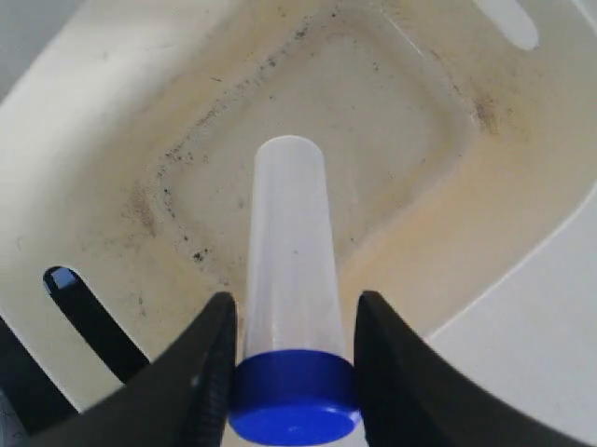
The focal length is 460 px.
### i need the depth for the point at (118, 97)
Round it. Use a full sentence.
In this image, the depth of the point at (118, 97) is roughly 9 inches.

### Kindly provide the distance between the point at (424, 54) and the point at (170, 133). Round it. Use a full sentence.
The straight-line distance between the point at (424, 54) and the point at (170, 133) is 7 inches.

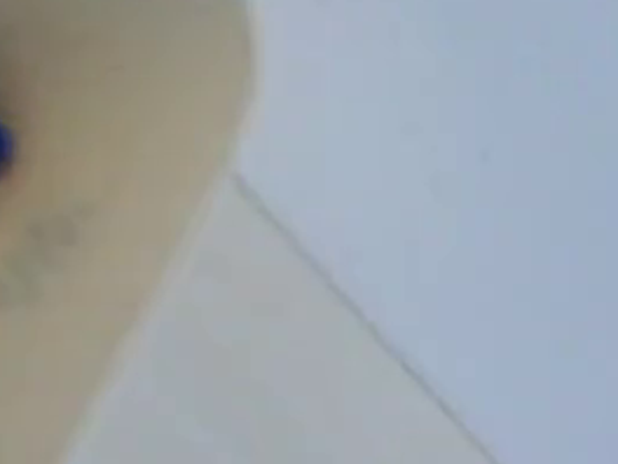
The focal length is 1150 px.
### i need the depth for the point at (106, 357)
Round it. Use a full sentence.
In this image, the depth of the point at (106, 357) is roughly 13 inches.

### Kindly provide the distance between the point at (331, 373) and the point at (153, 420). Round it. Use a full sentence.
The straight-line distance between the point at (331, 373) and the point at (153, 420) is 5 inches.

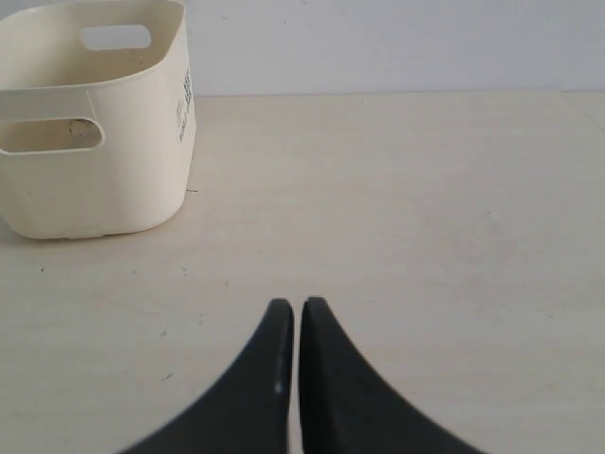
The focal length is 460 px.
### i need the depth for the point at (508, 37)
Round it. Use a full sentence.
In this image, the depth of the point at (508, 37) is roughly 23 inches.

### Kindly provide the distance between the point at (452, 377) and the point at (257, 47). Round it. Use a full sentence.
The straight-line distance between the point at (452, 377) and the point at (257, 47) is 19 inches.

